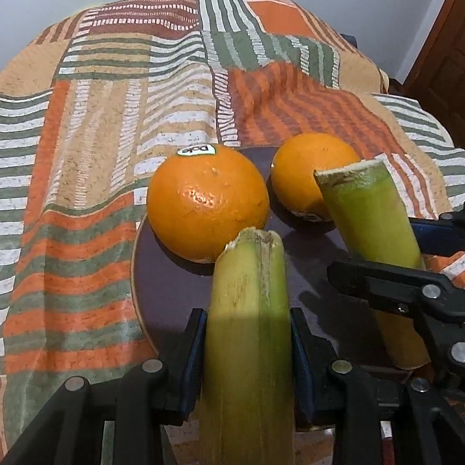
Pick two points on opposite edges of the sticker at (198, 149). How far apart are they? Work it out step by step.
Physical span ≈ 1.9 cm
Edges: (177, 151), (215, 149)
Span in the image = √((215 − 177)² + (151 − 149)²) = 38 px
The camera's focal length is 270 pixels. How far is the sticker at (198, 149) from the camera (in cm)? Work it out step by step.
Depth = focal length × physical span / span in the image = 270 × 1.9 / 38 = 13.5 cm
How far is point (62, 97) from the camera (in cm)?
20.3
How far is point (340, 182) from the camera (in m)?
0.097
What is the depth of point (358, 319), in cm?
14.7
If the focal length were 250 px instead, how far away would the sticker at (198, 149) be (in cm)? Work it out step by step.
Depth = focal length × physical span / span in the image = 250 × 1.9 / 38 = 12.5 cm
